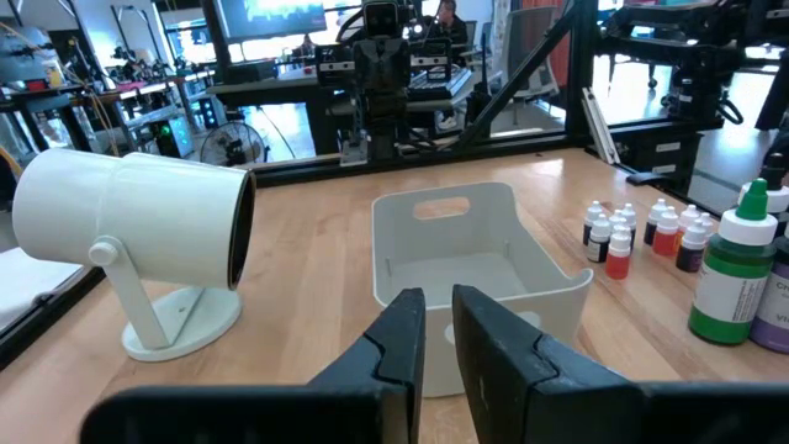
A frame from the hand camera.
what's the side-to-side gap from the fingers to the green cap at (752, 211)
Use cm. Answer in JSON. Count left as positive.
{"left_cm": -21.0}
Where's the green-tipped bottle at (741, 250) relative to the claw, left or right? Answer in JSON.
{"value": "right"}
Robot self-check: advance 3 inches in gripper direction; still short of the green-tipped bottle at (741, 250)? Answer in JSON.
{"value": true}
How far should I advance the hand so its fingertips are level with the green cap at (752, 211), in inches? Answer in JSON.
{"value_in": 5.5}
